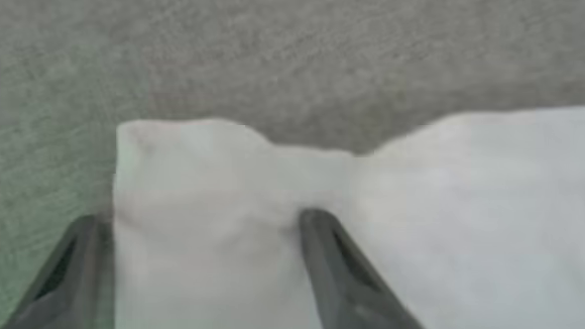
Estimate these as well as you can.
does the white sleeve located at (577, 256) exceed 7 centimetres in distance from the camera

yep

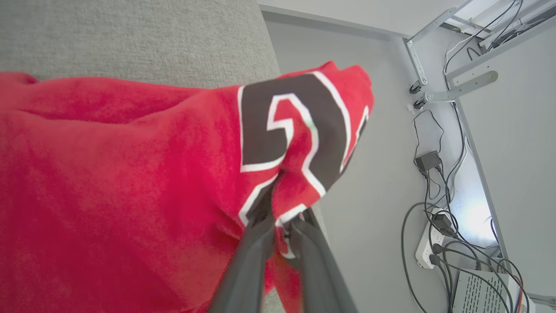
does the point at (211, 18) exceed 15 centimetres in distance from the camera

yep

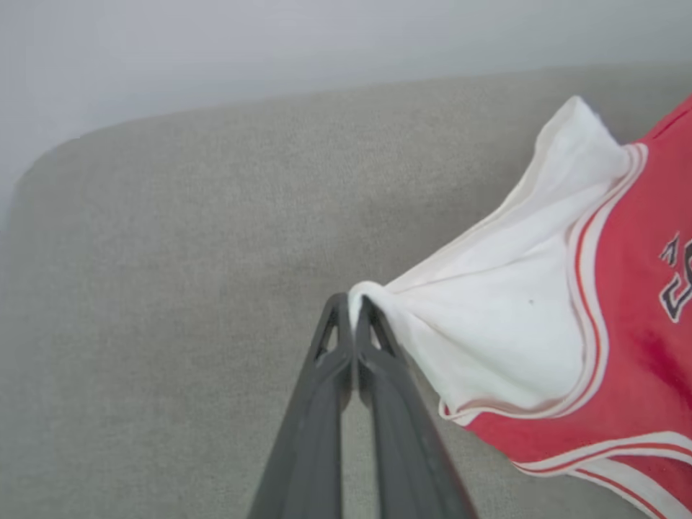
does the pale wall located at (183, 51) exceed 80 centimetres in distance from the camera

nope

